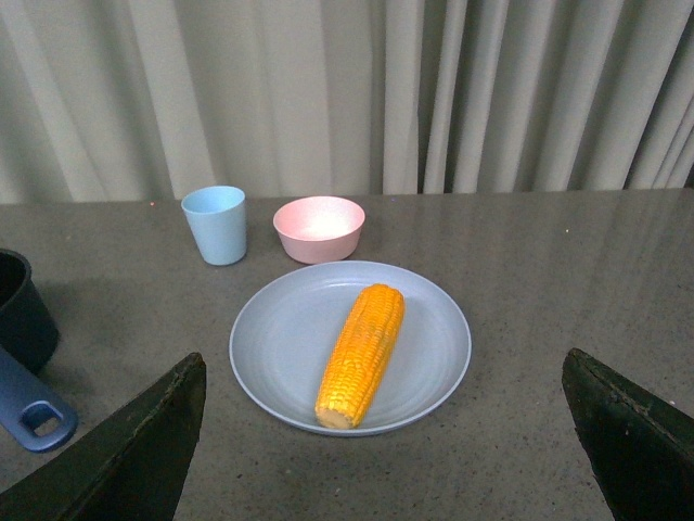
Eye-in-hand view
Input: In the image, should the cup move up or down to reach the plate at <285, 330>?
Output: down
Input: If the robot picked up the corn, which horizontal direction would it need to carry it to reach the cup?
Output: left
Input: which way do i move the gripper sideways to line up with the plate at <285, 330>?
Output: left
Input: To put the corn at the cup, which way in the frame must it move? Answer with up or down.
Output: up
